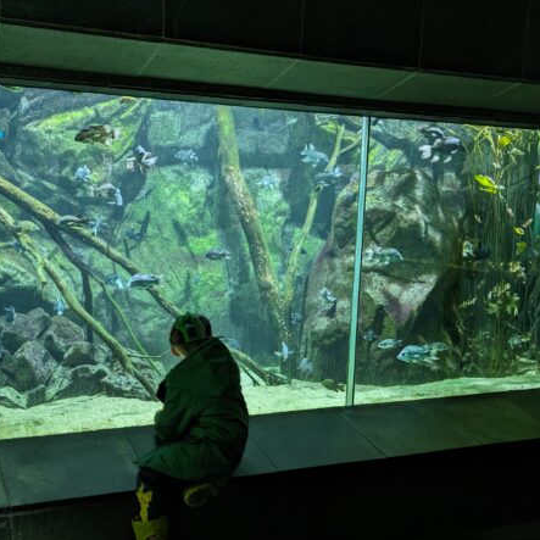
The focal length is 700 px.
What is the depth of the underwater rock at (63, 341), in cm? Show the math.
Endpoints: (49, 318), (72, 347)
Actual span ~ 24.1 cm
Apparent span = sqrt((72 - 49)**2 + (347 - 318)**2) = 37 px
Depth = focal length * actual span / apparent span = 700 * 24.1 / 37 = 455.9 cm
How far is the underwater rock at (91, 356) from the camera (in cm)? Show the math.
Endpoints: (63, 359), (111, 353)
Actual span ~ 32.7 cm
Apparent span = sqrt((111 - 63)**2 + (359 - 353)**2) = 48 px
Depth = focal length * actual span / apparent span = 700 * 32.7 / 48 = 476.9 cm
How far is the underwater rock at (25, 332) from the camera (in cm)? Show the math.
Endpoints: (0, 340), (50, 313)
Actual span ~ 36.6 cm
Apparent span = sqrt((50 - 0)**2 + (340 - 313)**2) = 57 px
Depth = focal length * actual span / apparent span = 700 * 36.6 / 57 = 449.5 cm
